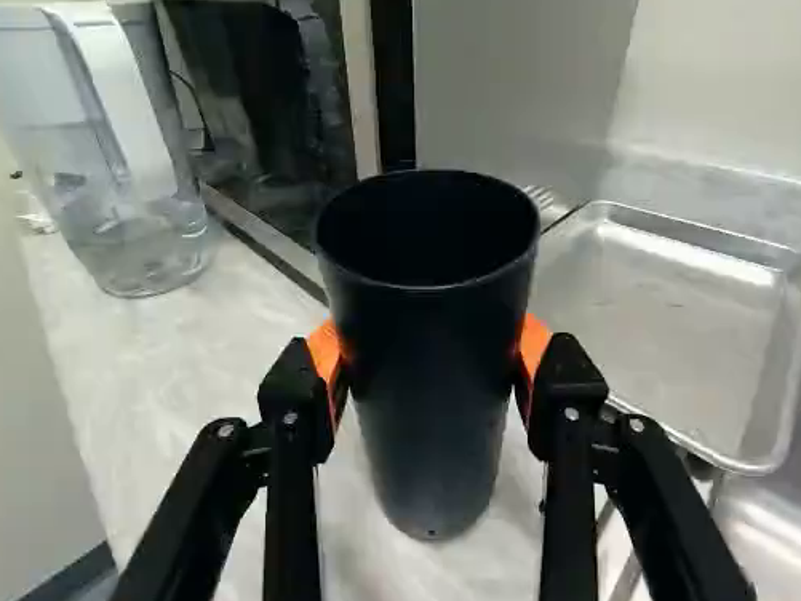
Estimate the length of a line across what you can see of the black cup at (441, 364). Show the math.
Physical size ≈ 16.5 cm
Opposite edges: (420, 172), (461, 534)
Size in pixels = sqrt((461 - 420)^2 + (534 - 172)^2) = 364 px
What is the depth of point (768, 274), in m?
0.403
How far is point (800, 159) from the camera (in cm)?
40.9
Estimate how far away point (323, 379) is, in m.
0.135
